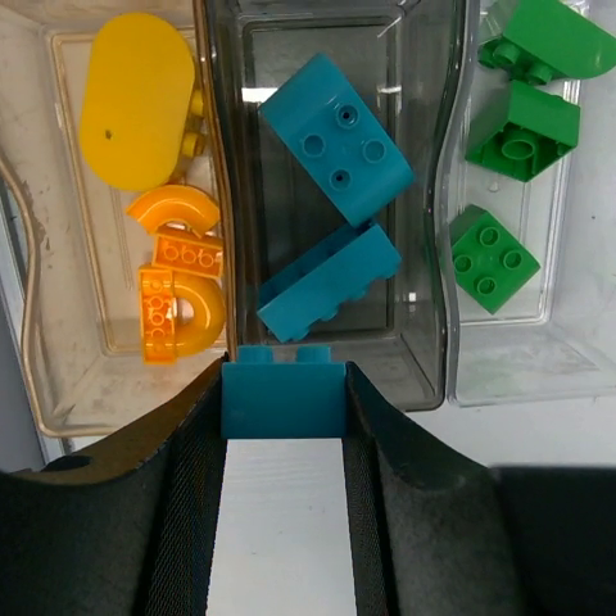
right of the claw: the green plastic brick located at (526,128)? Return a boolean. true
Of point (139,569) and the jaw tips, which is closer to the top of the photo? the jaw tips
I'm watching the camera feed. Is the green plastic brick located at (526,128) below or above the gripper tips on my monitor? above
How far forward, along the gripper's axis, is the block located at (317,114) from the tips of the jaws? about 3.5 inches
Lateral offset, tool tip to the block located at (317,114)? right: 0.3 inches
